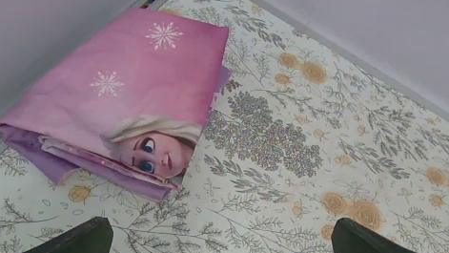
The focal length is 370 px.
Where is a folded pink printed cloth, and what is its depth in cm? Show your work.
Location: (123, 90)
Opposite edges: (54, 67), (202, 132)
Span in pixels = √((202 - 54)² + (132 - 67)²) = 162 px
Real span ≈ 17.0 cm
Distance = focal length × real span / span in pixels = 370 × 17.0 / 162 = 38.8 cm
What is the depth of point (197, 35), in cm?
43.0
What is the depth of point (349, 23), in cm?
54.9
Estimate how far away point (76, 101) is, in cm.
37.5
